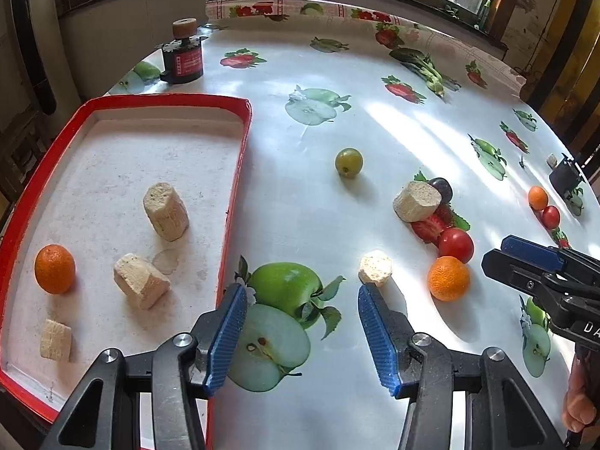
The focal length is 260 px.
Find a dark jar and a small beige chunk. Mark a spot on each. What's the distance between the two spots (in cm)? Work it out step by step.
Dark jar: at (182, 53), depth ≈ 27.6 cm
Small beige chunk: at (375, 267), depth ≈ 17.4 cm
Offset across the image ≈ 33.0 cm
Depth offset = 27.6 - 17.4 = 10.2 cm
Total distance = √(offset across the image² + depth offset²) = √(33.0² + 10.2²) = 34.5 cm
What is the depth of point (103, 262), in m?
0.156
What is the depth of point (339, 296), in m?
0.178
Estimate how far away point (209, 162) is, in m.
0.226
